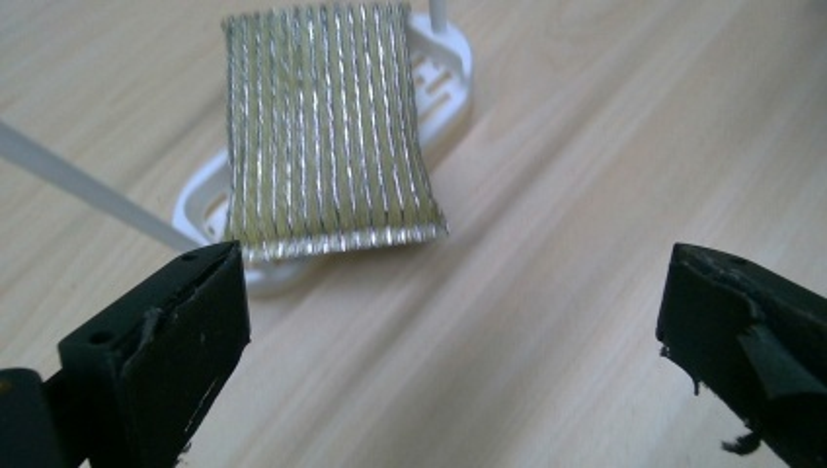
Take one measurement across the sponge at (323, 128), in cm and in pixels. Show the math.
True size ≈ 8.4 cm
Edges: (228, 141), (416, 117)
Size in pixels = √((416 - 228)² + (141 - 117)²) = 190 px
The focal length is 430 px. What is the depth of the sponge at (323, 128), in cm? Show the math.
Distance from the camera = focal length × true size / size in pixels = 430 × 8.4 / 190 = 19.0 cm
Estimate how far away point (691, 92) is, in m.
0.214
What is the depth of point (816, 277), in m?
0.177
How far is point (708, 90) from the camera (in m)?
0.214
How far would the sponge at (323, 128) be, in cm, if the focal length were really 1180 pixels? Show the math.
Distance from the camera = focal length × true size / size in pixels = 1180 × 8.4 / 190 = 52.2 cm
